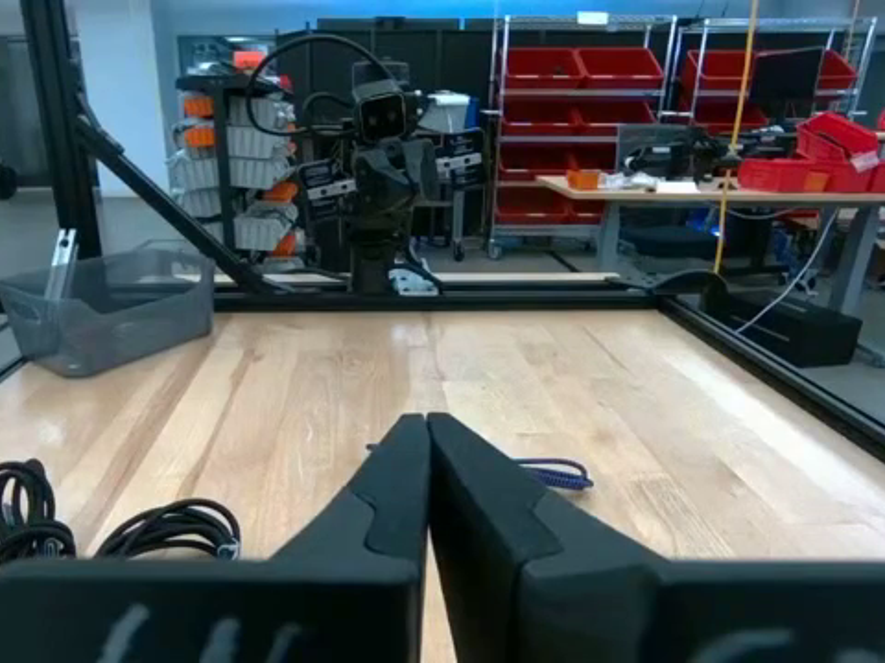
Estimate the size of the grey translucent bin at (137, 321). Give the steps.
True span ≈ 19.9 cm
Opposite edges: (16, 334), (213, 287)
Span in pixels = √((213 − 16)² + (334 − 287)²) = 203 px
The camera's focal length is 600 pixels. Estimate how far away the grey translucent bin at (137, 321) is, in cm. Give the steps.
Depth = focal length × true span ÷ span in pixels = 600 × 19.9 ÷ 203 = 58.8 cm
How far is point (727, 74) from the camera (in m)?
3.959
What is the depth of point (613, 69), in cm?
385.8
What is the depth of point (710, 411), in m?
0.491
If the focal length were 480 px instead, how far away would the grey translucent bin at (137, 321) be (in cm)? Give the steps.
Depth = focal length × true span ÷ span in pixels = 480 × 19.9 ÷ 203 = 47.1 cm
